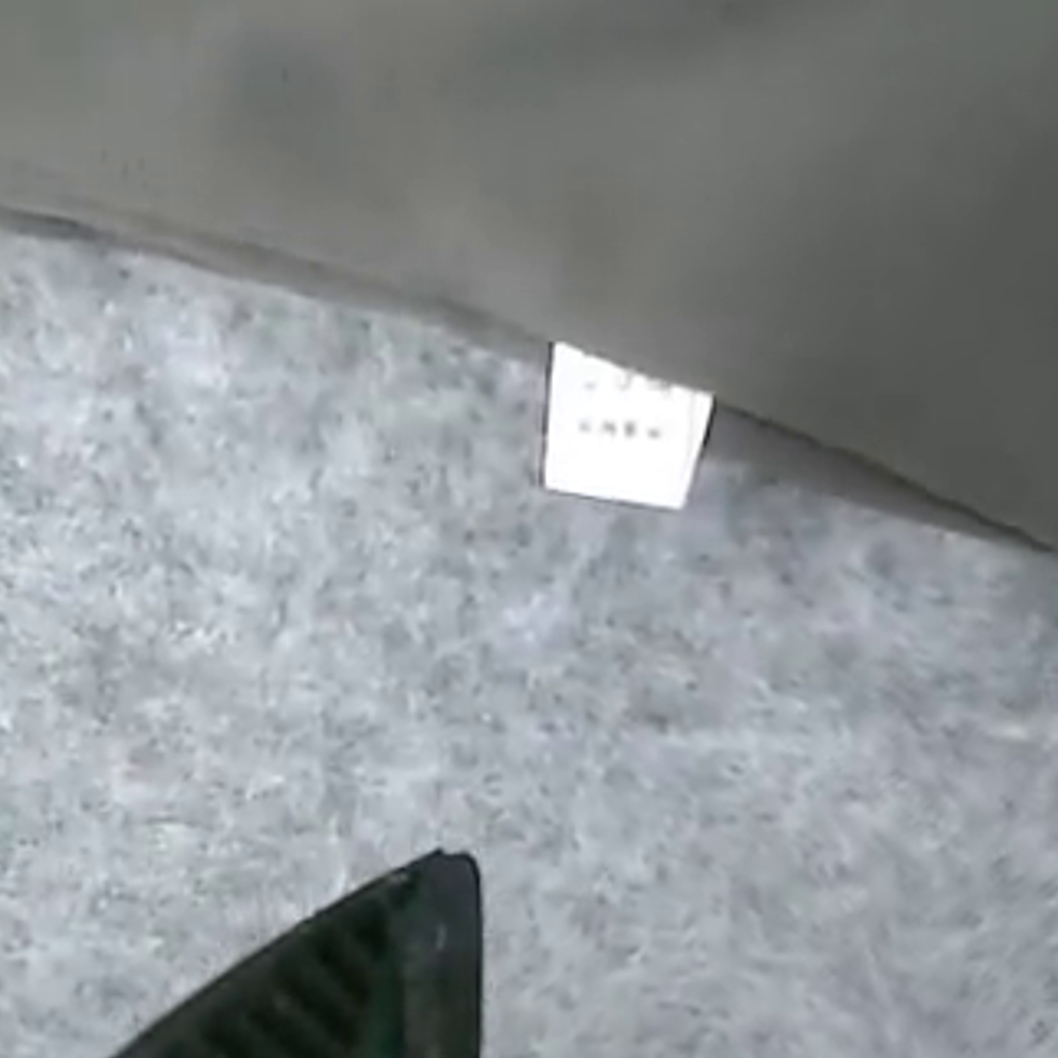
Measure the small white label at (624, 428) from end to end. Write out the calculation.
Physical size ≈ 1.6 cm
Opposite edges: (546, 416), (704, 442)
Apparent size = √((704 - 546)² + (442 - 416)²) = 160 px
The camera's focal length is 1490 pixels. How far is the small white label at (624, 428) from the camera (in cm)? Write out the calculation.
Distance from the camera = focal length × physical size / apparent size = 1490 × 1.6 / 160 = 14.9 cm
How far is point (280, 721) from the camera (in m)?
0.18
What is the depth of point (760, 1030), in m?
0.20
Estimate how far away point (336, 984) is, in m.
0.11
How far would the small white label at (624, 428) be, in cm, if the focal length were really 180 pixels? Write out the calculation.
Distance from the camera = focal length × physical size / apparent size = 180 × 1.6 / 160 = 1.8 cm
